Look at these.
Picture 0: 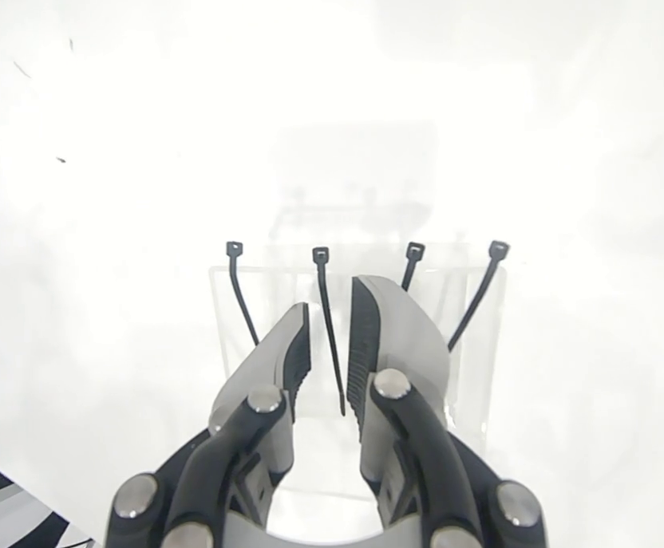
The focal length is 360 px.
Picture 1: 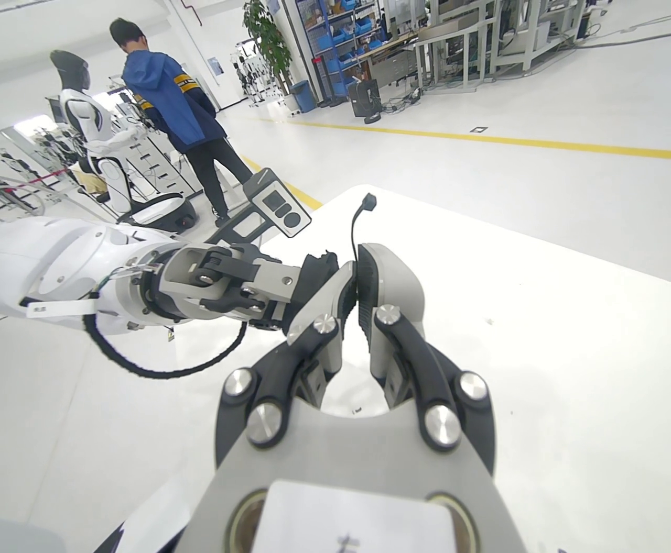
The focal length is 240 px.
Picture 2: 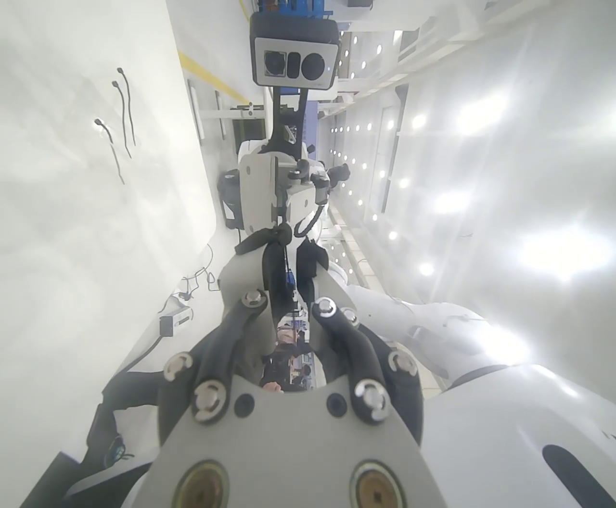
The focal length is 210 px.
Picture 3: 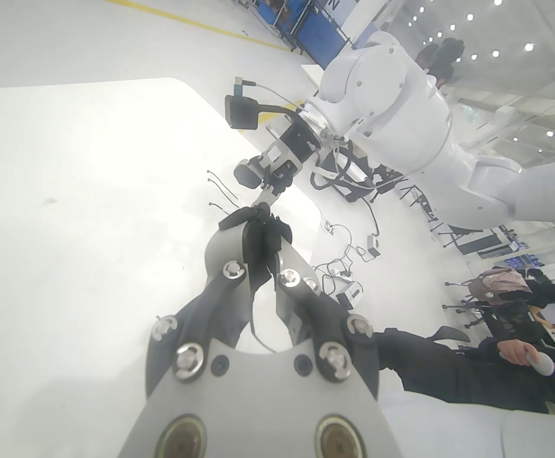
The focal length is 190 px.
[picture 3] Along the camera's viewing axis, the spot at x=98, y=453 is 7 inches out.
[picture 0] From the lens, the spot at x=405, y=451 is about 3 inches away.
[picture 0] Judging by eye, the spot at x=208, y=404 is 7 inches from the camera.
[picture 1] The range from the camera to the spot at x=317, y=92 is 185 inches.
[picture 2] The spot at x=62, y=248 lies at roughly 9 inches from the camera.
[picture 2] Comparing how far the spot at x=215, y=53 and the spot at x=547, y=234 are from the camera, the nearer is the spot at x=215, y=53.
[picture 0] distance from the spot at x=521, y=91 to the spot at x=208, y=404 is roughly 8 inches
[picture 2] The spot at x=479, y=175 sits 145 inches from the camera.
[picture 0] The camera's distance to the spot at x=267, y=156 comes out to 6 inches.
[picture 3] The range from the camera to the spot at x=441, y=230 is 163 inches.
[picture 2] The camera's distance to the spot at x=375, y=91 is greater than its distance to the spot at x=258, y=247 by 218 inches.
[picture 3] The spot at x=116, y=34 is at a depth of 59 inches.
